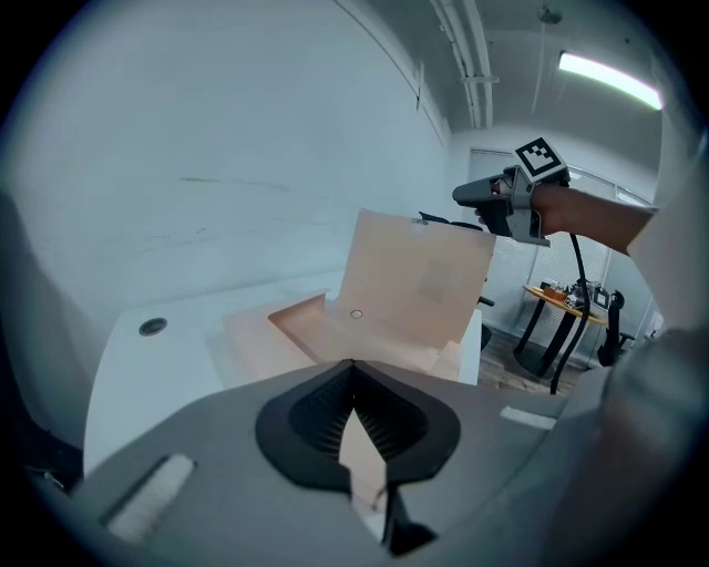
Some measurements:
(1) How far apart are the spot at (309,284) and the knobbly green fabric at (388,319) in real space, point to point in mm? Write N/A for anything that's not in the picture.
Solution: N/A
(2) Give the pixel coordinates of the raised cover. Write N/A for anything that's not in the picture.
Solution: (417,281)
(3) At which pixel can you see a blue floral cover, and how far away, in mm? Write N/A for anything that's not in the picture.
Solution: N/A
